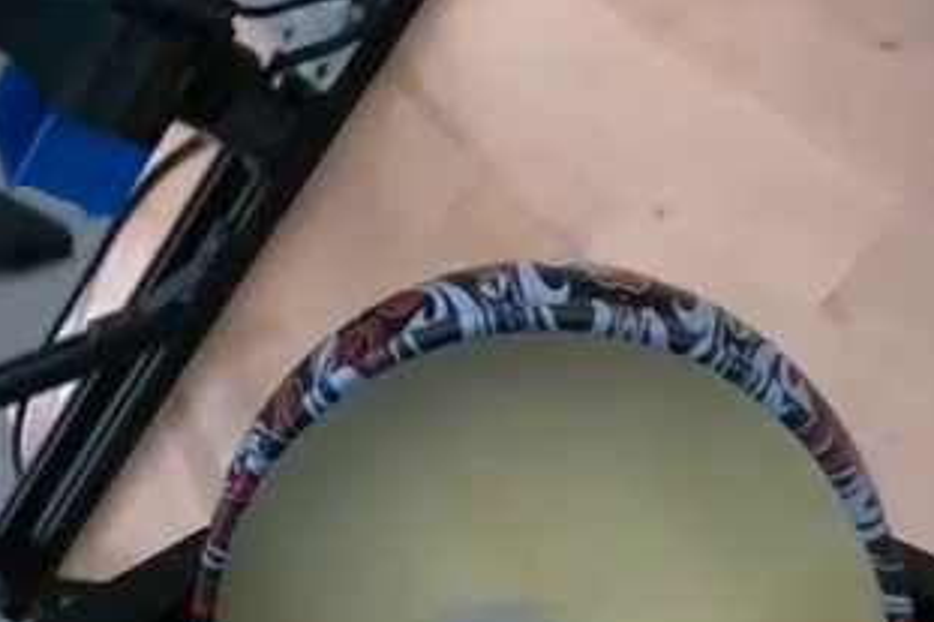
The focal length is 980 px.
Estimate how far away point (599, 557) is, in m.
0.087
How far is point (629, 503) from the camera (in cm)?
8.5
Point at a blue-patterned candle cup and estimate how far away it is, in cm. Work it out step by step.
Position in the image: (500, 314)
Edge pixels: (193, 594), (908, 594)
Size in the image = 908 - 193 = 715 px
Actual size ≈ 6.0 cm
Distance = focal length * actual size / size in the image = 980 * 6.0 / 715 = 8.2 cm
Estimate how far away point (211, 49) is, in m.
0.515
